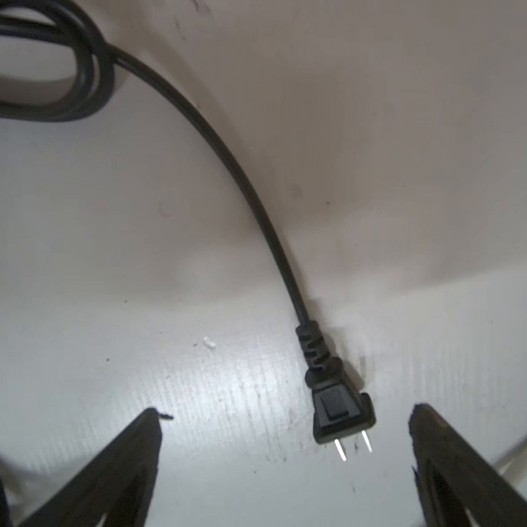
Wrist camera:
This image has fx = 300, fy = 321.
**How far forward, along the gripper's axis, is the loose black two-pin plug at <342, 415> from the tips of the jaws?**
2.5 centimetres

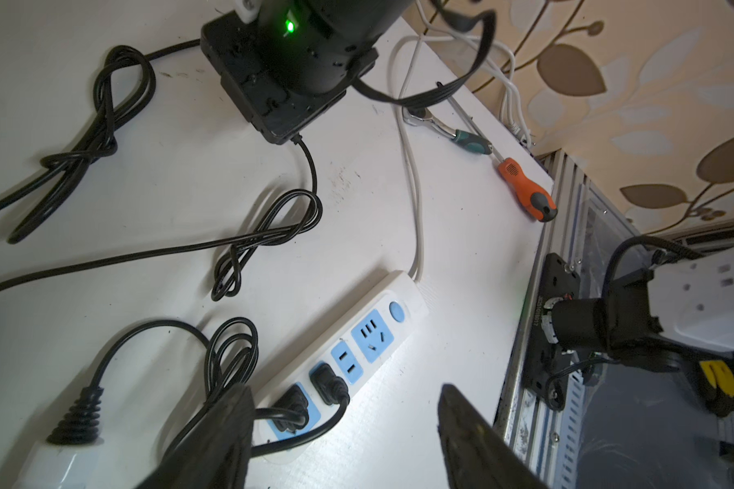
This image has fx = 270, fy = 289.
**How far forward, along the gripper's axis, is the power strip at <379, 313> from the tips of the jaws?**
14.0 centimetres

